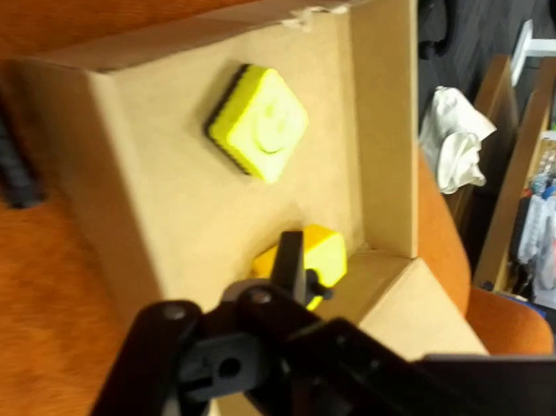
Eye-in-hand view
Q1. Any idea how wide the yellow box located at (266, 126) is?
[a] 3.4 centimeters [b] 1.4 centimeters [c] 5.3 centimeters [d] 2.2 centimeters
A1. [c] 5.3 centimeters

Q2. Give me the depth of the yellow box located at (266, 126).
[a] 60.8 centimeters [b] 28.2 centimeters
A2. [b] 28.2 centimeters

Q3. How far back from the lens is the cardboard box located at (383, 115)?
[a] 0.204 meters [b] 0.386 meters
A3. [b] 0.386 meters

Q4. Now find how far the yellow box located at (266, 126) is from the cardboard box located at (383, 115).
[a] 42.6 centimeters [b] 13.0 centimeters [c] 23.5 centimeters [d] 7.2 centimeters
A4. [b] 13.0 centimeters

